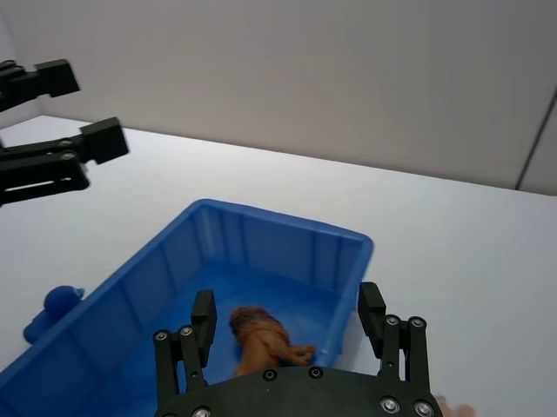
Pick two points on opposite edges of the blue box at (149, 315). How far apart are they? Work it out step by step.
True size: about 24.7 cm
Opposite edges: (29, 349), (370, 253)
Apparent size = sqrt((370 - 29)^2 + (349 - 253)^2) = 354 px
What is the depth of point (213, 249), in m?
0.37
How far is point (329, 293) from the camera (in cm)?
33.2
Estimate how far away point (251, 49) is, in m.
0.51
